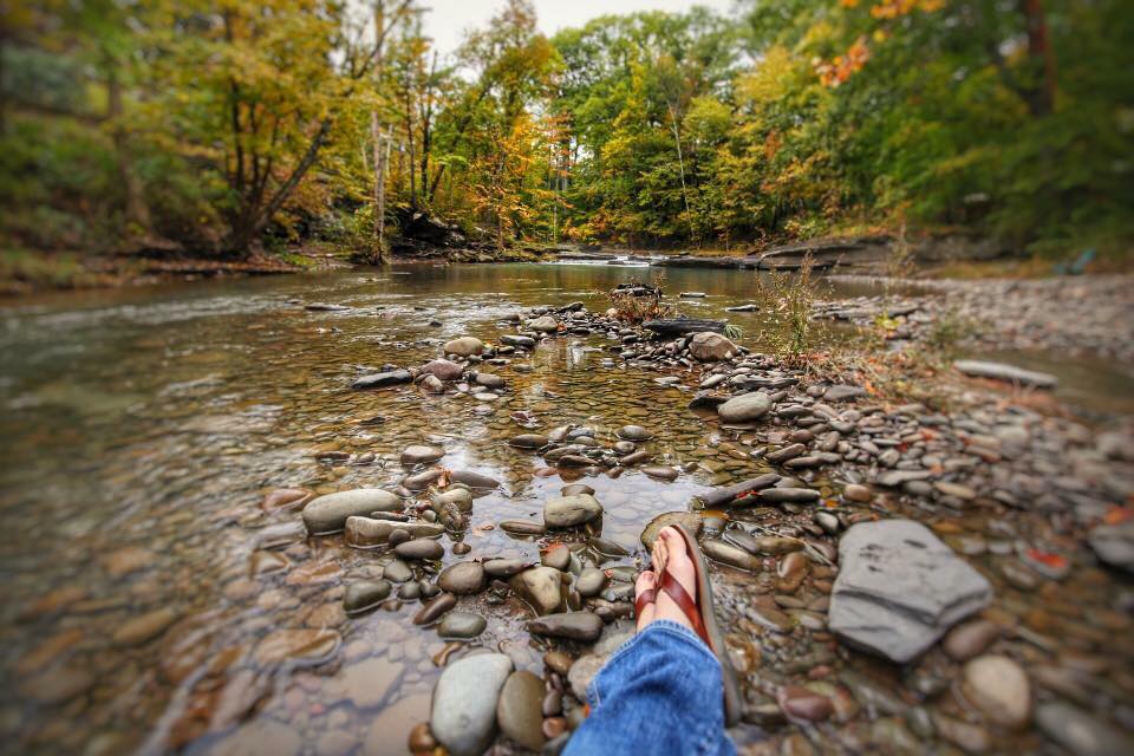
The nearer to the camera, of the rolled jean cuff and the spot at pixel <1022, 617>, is the spot at pixel <1022, 617>.
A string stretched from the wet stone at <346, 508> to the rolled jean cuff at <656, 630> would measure 58.0 cm.
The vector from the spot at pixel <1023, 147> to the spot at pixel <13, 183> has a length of 108.8 cm.
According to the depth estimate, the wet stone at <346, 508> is 98.7 cm from the camera.
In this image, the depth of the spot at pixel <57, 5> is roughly 55.4 cm.
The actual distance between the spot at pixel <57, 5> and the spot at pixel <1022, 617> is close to 116.5 cm.
